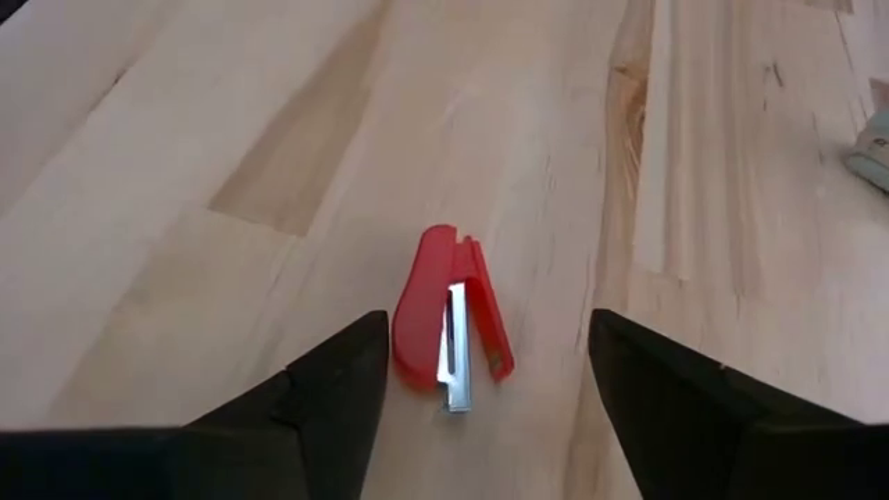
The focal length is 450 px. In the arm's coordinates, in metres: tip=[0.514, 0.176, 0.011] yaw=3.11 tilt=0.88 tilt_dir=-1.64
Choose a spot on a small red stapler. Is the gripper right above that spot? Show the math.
Small red stapler: pixel (447, 324)
Spot straight below the gripper: (494, 335)
Offset right in the picture ~ -0.013 m
Offset up in the picture ~ 0.000 m
Picture right, in the arm's axes = (cos(yaw), sin(yaw)) = (cos(3.11), sin(3.11)) = (-1.000, 0.032)
Picture up, in the arm's axes = (-sin(yaw), cos(yaw)) = (-0.032, -1.000)
Move = offset right * picture right + offset up * picture up = -0.013 * (-1.000, 0.032) + 0.000 * (-0.032, -1.000) = (0.013, 0.000) m
Target = tip + move = (0.514, 0.176) + (0.013, 0.000) = (0.527, 0.176) m
Length of the move = sqrt(0.013**2 + 0.000**2) = 0.013 m
Lined up (within 0.02 m)? 0.013 < 0.02, so yes
